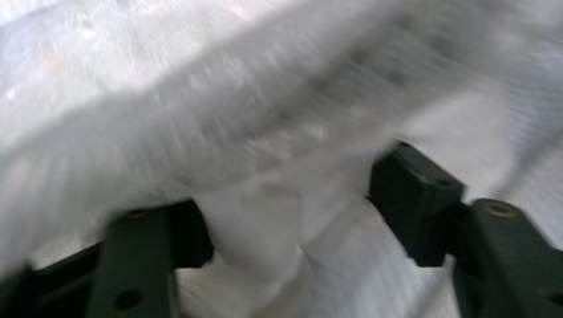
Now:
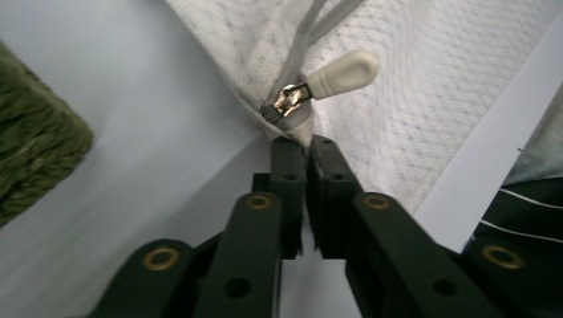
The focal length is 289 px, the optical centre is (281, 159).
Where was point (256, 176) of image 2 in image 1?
on the gripper
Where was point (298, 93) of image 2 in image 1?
out of view
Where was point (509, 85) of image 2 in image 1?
out of view
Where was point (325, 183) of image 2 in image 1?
on the gripper
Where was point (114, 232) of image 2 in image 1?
out of view
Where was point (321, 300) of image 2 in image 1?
out of view
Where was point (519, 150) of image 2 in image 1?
out of view
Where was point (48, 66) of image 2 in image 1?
out of view
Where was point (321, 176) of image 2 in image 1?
on the gripper
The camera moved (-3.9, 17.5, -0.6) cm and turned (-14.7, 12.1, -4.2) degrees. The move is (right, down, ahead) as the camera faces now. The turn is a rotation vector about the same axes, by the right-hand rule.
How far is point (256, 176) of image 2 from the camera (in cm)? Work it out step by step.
Match in image 1: it moves with the camera, so can't triangulate
Depth ≈ 9.3 cm
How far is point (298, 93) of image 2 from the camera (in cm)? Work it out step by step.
Match in image 1: out of view, so can't triangulate
Depth ≈ 9.9 cm
